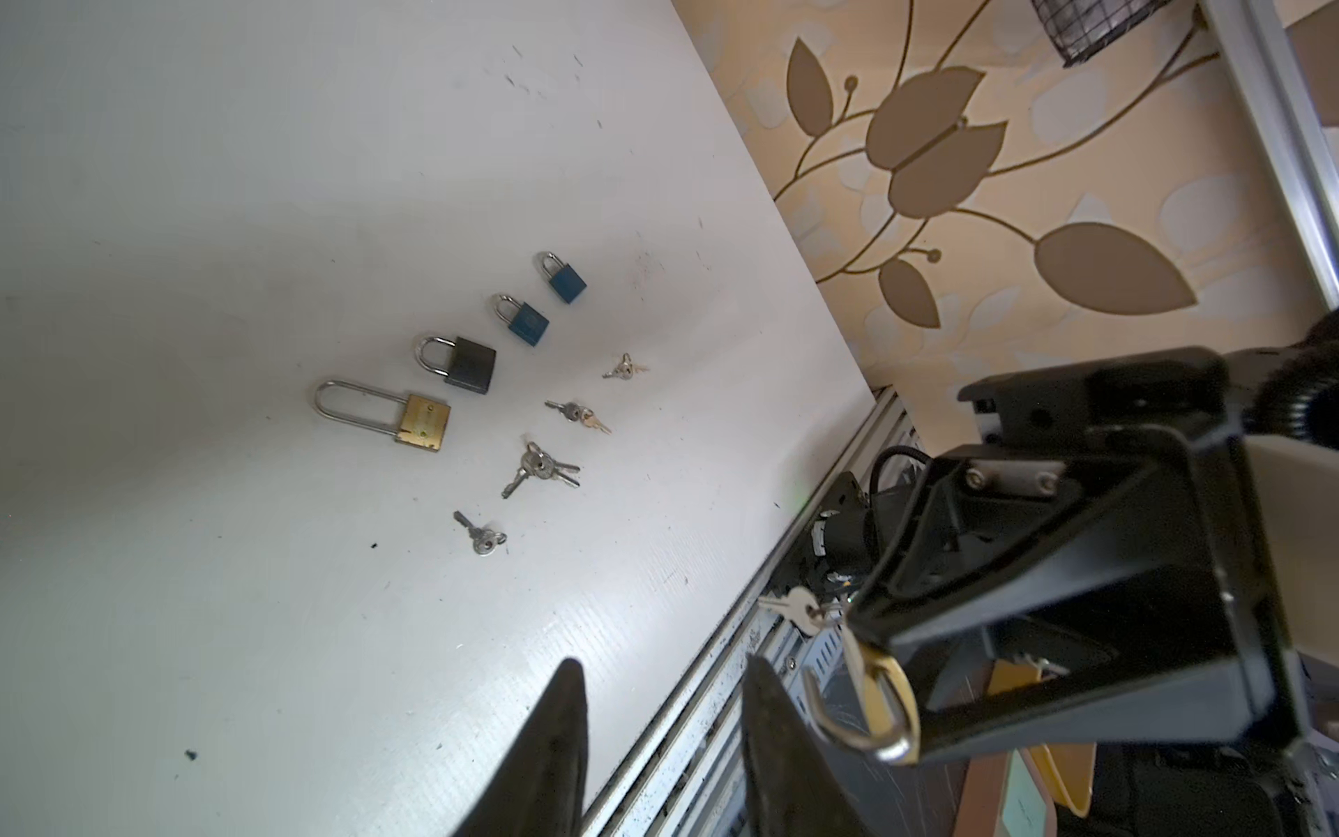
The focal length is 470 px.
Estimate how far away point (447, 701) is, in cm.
27.8
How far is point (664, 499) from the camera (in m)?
0.409
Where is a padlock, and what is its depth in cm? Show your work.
Position in the image: (565, 280)
Edges: (540, 256), (578, 294)
Span in the image = √((578 − 540)² + (294 − 256)²) = 54 px
Physical span ≈ 4.4 cm
Distance = focal length × physical span ÷ span in the image = 470 × 4.4 ÷ 54 = 38.3 cm
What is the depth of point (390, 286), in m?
0.318
